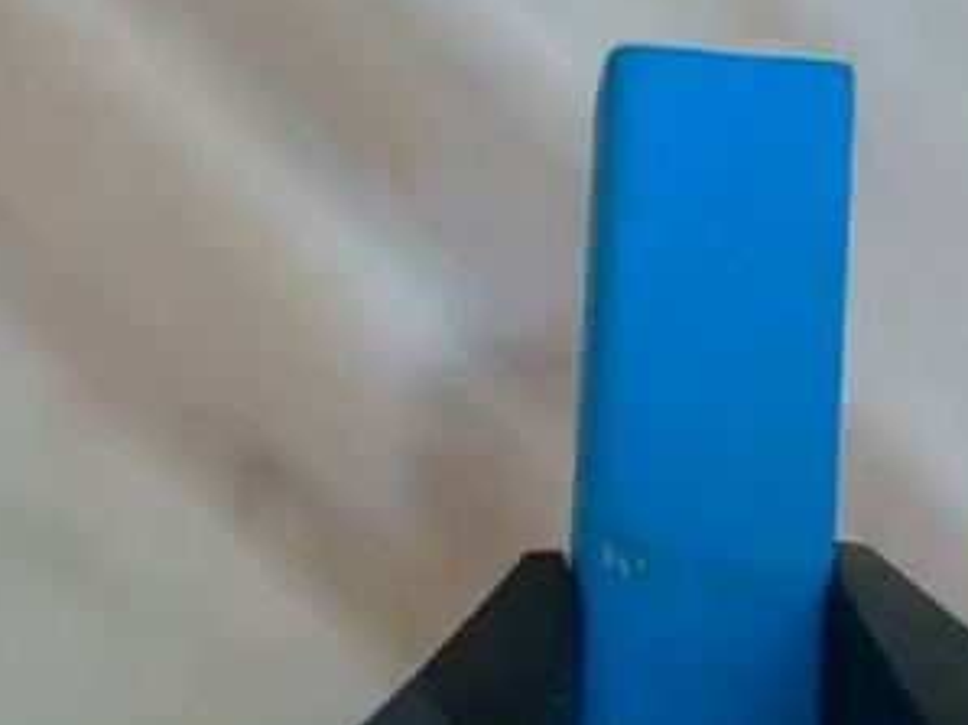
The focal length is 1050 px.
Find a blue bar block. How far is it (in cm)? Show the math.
Position in the image: (709, 463)
Endpoints: (582, 445), (835, 460)
Size in the image = √((835 − 582)² + (460 − 445)²) = 253 px
Real size ≈ 2.4 cm
Distance from the camera = focal length × real size ÷ size in the image = 1050 × 2.4 ÷ 253 = 10.0 cm
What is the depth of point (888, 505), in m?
0.179
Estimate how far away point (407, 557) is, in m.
0.156
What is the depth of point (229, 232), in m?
0.154
